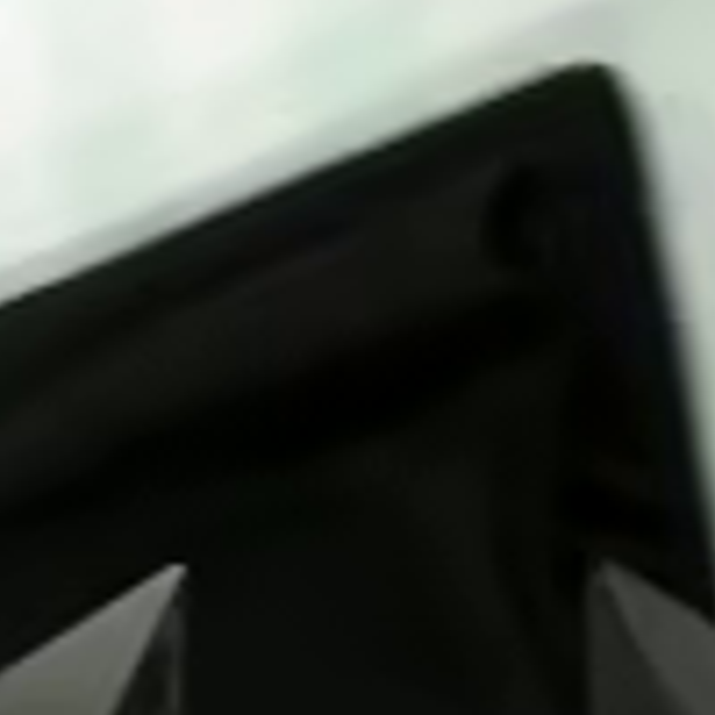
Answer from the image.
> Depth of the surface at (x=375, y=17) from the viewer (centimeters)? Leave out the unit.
33.3
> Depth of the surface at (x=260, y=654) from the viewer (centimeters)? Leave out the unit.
36.6
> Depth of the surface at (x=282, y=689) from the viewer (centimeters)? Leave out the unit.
36.4
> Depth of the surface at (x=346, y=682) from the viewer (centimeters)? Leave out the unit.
35.3
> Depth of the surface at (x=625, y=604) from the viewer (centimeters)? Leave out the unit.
18.0
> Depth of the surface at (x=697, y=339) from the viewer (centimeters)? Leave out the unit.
30.0
